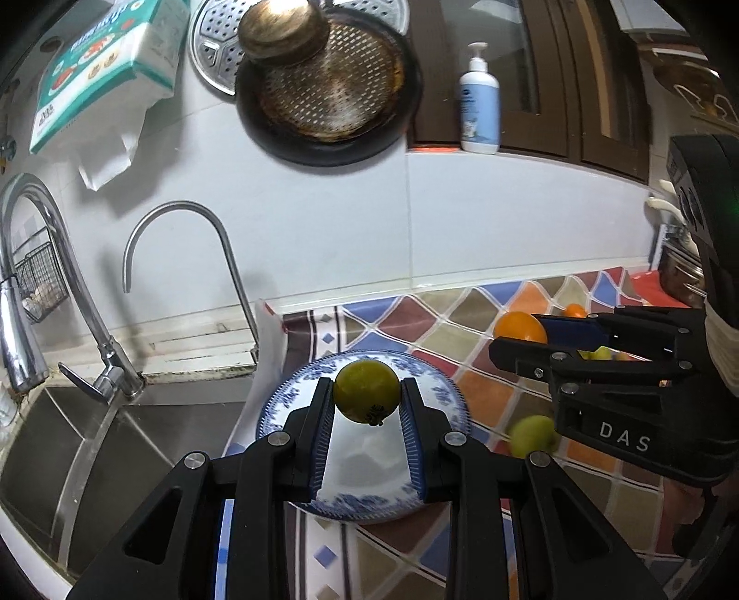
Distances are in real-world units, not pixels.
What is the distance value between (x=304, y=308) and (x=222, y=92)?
337 millimetres

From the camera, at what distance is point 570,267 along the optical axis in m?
0.452

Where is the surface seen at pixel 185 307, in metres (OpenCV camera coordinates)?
(-0.300, -0.010, 0.402)

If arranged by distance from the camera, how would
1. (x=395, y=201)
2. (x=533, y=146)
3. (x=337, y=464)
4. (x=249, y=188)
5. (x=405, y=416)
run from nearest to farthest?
(x=405, y=416)
(x=337, y=464)
(x=249, y=188)
(x=395, y=201)
(x=533, y=146)

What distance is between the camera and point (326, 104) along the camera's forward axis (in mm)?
251

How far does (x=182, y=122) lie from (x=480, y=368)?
517mm

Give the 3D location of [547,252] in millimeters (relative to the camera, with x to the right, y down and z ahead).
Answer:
(333, -112, 439)

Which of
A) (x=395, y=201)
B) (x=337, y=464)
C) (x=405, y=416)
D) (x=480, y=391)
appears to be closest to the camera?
(x=405, y=416)

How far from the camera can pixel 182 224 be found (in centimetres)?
33.3

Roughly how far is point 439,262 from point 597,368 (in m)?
0.357

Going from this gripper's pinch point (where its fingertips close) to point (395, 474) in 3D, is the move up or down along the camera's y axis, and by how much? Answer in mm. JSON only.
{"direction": "down", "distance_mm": 111}

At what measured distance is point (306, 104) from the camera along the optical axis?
9.75 inches

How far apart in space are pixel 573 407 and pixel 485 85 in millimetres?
428

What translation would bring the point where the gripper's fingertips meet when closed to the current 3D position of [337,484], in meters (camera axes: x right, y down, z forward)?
(-0.026, 0.119, 0.091)

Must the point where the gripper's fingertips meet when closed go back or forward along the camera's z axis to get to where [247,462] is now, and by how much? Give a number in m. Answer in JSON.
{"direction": "back", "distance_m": 0.064}

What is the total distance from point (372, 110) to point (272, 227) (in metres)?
0.203

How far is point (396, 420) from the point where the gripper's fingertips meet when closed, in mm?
173

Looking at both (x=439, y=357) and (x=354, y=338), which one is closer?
(x=439, y=357)

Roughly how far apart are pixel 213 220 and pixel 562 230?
54.8 cm

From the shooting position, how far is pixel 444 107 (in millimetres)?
355

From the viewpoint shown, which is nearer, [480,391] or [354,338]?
[480,391]

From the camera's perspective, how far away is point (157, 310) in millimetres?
394

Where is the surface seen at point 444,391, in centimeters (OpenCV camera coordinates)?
(8.6, 8.6, 29.8)

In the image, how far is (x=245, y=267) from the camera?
15.19 inches

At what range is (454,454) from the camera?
74 mm

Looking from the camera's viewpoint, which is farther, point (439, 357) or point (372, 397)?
point (439, 357)

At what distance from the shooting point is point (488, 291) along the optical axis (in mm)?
424
